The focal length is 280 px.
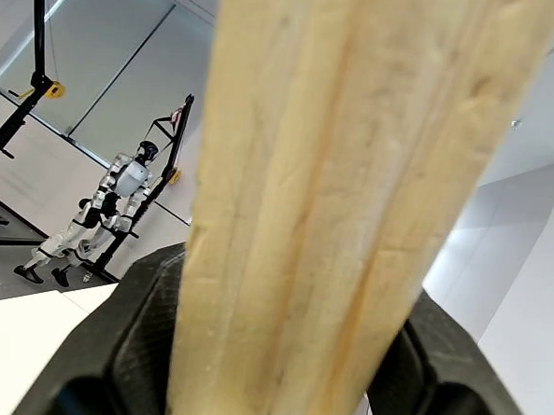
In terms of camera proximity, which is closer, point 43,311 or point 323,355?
point 323,355

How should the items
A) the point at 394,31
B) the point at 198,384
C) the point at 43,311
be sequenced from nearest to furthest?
the point at 394,31 → the point at 198,384 → the point at 43,311

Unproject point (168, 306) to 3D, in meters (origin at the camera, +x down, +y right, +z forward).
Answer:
(0.021, -0.023, 0.060)

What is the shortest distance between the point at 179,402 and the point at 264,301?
0.102ft

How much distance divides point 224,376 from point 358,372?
28mm

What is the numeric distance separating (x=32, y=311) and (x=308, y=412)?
2.747 ft

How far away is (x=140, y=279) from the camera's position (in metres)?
0.060

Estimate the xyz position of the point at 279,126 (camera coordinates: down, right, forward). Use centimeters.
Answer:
(-1.1, 0.0, 4.1)

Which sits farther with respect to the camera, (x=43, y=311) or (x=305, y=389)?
(x=43, y=311)

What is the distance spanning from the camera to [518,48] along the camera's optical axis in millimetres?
38

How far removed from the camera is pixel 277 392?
59mm

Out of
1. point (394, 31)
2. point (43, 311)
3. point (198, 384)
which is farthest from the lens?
point (43, 311)

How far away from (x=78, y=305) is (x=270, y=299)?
943 millimetres

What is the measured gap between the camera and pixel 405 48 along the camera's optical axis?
0.038m

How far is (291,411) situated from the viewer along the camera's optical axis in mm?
60

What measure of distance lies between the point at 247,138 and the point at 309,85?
0.036 feet

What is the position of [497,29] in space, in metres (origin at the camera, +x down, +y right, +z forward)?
(-0.023, 0.028, 0.037)

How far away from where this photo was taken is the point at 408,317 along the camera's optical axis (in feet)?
0.182

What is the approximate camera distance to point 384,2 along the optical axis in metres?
0.037

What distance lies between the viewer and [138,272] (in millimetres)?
62

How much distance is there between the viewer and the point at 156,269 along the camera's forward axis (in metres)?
0.062

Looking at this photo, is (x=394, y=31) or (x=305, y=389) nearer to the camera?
(x=394, y=31)

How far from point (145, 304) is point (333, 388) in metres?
0.043
